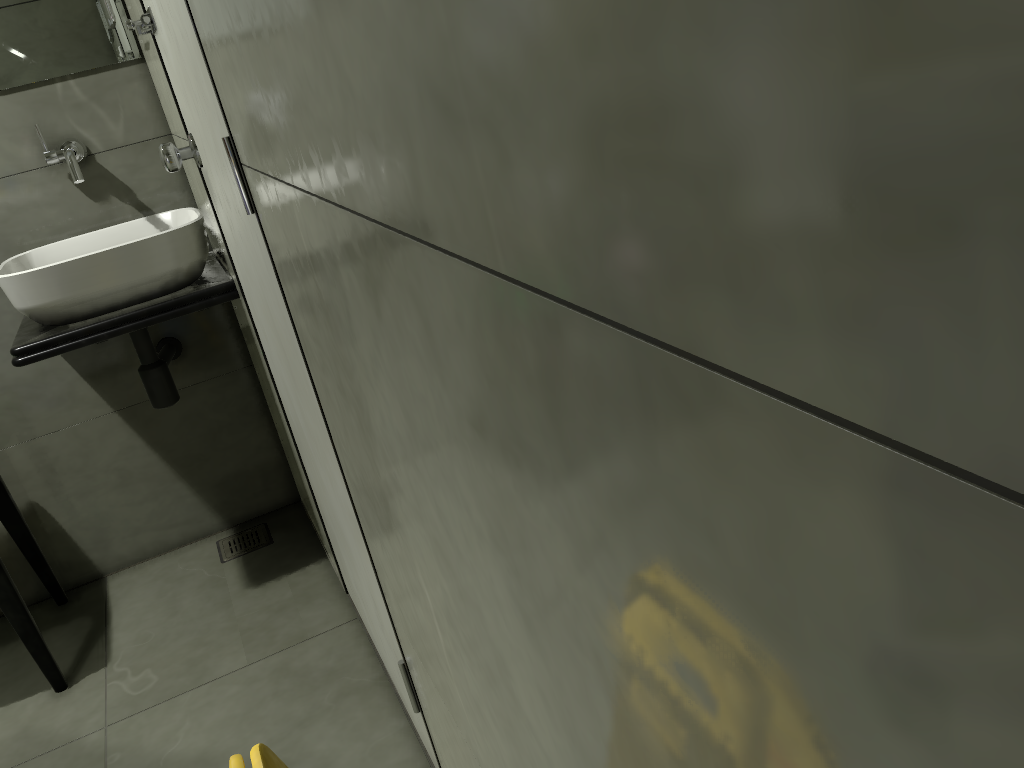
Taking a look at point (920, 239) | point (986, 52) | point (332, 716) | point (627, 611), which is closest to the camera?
point (986, 52)

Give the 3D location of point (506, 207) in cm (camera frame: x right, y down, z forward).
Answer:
(-0.2, -6.2, 32.9)

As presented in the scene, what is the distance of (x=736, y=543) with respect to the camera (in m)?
0.255

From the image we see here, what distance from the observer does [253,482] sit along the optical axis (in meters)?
2.516

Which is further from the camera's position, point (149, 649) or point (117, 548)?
point (117, 548)

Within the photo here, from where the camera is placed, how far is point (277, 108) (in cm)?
70.2

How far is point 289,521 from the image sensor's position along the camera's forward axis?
2.483 metres

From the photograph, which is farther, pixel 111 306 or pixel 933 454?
pixel 111 306

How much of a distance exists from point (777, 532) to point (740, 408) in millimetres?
33

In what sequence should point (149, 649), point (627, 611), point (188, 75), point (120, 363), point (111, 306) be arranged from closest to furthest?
point (627, 611) < point (188, 75) < point (111, 306) < point (149, 649) < point (120, 363)

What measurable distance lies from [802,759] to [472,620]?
446mm

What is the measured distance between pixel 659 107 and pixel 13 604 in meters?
2.058

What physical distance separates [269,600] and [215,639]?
0.149m

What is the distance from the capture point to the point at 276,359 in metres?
1.638

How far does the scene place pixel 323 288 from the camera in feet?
2.641

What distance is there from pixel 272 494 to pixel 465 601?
1961 mm

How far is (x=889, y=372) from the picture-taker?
174 mm

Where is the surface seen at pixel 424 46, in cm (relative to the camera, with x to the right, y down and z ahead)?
(-3.3, -12.6, 35.0)

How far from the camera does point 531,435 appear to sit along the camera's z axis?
39.5 cm

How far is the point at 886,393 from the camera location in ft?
0.580

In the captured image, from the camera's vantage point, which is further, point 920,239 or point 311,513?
point 311,513

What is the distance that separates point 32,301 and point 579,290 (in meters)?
1.826

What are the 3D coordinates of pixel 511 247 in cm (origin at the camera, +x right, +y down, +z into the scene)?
(0.0, -4.9, 33.8)
